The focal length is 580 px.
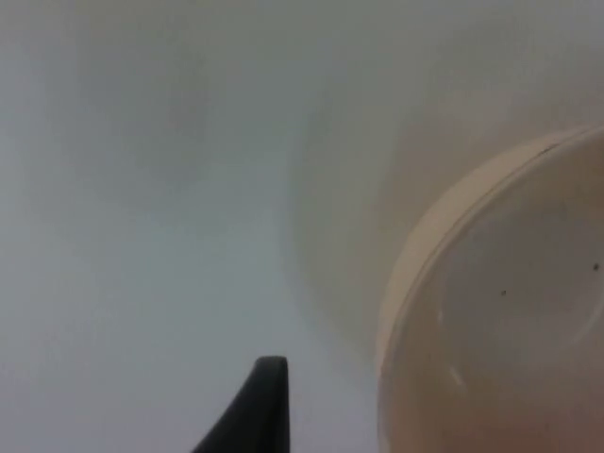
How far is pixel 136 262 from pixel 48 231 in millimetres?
29

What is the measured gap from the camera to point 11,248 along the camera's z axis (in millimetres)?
189

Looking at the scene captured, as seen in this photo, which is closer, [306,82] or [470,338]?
[306,82]

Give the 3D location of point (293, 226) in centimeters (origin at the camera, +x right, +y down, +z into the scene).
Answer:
(-0.4, -0.4, 19.9)

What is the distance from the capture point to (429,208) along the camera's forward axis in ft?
0.67

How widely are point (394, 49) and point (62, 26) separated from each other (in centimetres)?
10.1

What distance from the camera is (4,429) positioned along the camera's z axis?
0.21 m

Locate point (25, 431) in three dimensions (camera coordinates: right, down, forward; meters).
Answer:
(-0.100, 0.070, 0.209)

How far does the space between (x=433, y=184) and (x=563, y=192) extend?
0.153ft

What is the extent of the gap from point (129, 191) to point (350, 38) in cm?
8.6

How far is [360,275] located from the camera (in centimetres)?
20.8

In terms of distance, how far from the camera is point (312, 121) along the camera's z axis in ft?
0.62

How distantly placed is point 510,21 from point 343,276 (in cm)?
10.1

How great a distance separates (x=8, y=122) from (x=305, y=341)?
121mm

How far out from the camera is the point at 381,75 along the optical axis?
190 mm

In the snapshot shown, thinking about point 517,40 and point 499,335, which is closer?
point 517,40

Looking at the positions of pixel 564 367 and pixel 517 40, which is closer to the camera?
pixel 517 40

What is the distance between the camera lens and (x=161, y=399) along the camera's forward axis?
0.21 metres

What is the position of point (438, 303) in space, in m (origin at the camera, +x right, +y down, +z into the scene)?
(0.048, 0.024, 0.211)

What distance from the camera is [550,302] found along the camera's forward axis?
0.22m

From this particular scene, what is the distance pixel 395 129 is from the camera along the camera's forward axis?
0.640 feet
